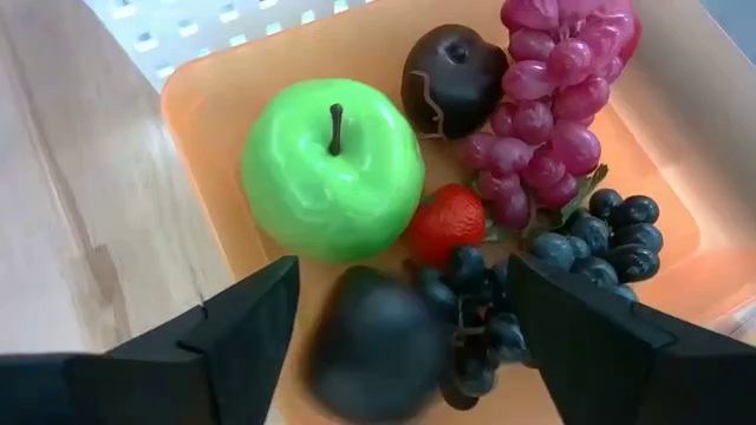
Is the gripper more to the left than the orange bin seen at (195, 112) is?
Options: No | Yes
No

How far is the orange bin seen at (195, 112) in front of your fingers, counting only the direction they point?
Options: 35 millimetres | 72 millimetres | 8 millimetres | 17 millimetres
72 millimetres

Tell me whether the orange bin seen at (195, 112) is above or below the gripper axis in the wrist view, and how far.
Options: 37 millimetres up | 37 millimetres down
37 millimetres up

